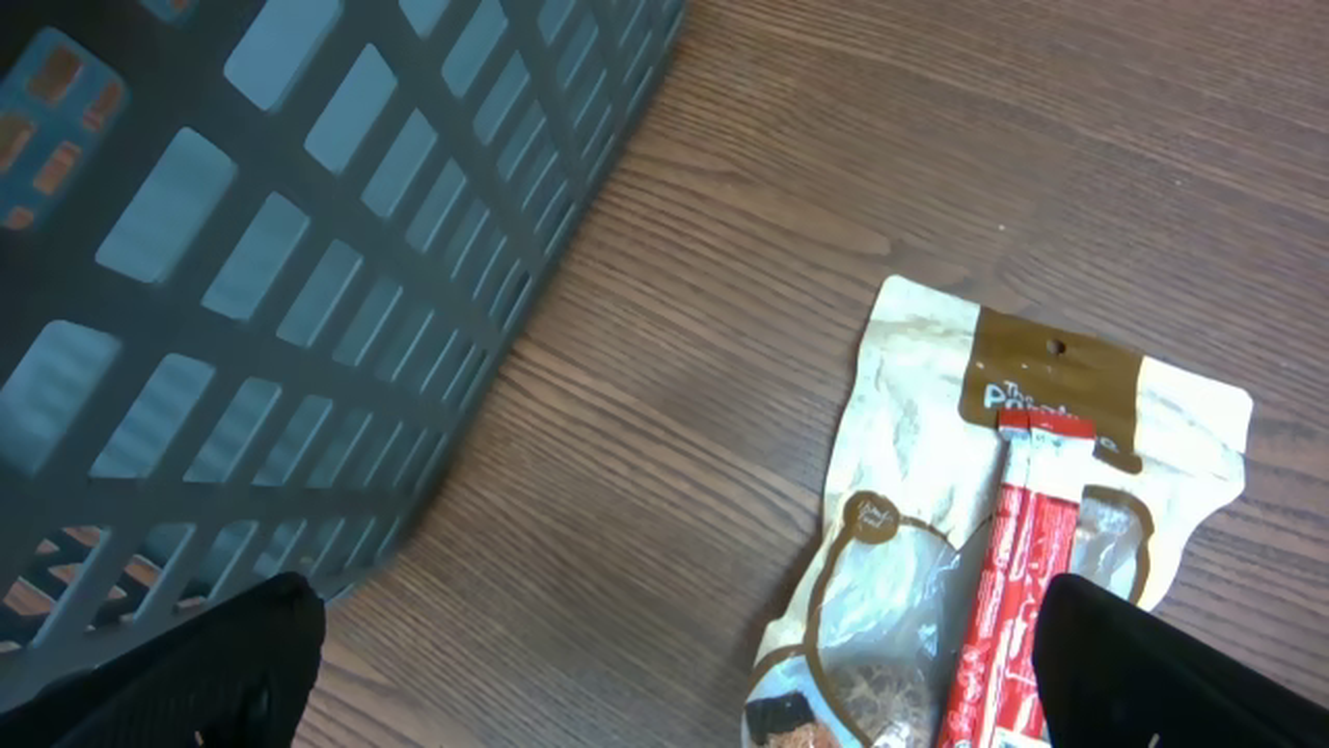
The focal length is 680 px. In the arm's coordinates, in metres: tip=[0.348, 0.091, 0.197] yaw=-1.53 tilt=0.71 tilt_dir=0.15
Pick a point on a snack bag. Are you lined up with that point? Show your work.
Snack bag: pixel (962, 362)
Going straight down, the gripper lands at: (709, 573)
Offset right in the picture ≈ 0.110 m
Offset up in the picture ≈ 0.089 m
Picture right, in the arm's axes = (cos(yaw), sin(yaw)) = (cos(-1.53), sin(-1.53)) = (0.041, -0.999)
Picture up, in the arm's axes = (-sin(yaw), cos(yaw)) = (0.999, 0.041)
Move = offset right × picture right + offset up × picture up = 0.110 × (0.041, -0.999) + 0.089 × (0.999, 0.041) = (0.093, -0.106) m
Goal = tip + move = (0.348, 0.091) + (0.093, -0.106) = (0.441, -0.015) m
Distance to move = √(0.093² + (-0.106)²) = 0.141 m
Lined up (within 0.02 m)? 0.141 ≥ 0.02, so no
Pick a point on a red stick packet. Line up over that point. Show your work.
Red stick packet: pixel (993, 713)
Going straight down, the gripper lands at: (709, 573)
Offset right in the picture ≈ 0.099 m
Offset up in the picture ≈ -0.045 m
Picture right, in the arm's axes = (cos(yaw), sin(yaw)) = (cos(-1.53), sin(-1.53)) = (0.041, -0.999)
Picture up, in the arm's axes = (-sin(yaw), cos(yaw)) = (0.999, 0.041)
Move = offset right × picture right + offset up × picture up = 0.099 × (0.041, -0.999) + (-0.045) × (0.999, 0.041) = (-0.041, -0.101) m
Goal = tip + move = (0.348, 0.091) + (-0.041, -0.101) = (0.307, -0.010) m
Distance to move = √((-0.041)² + (-0.101)²) = 0.109 m
Lined up already (within 0.02 m)? 0.109 ≥ 0.02, so no
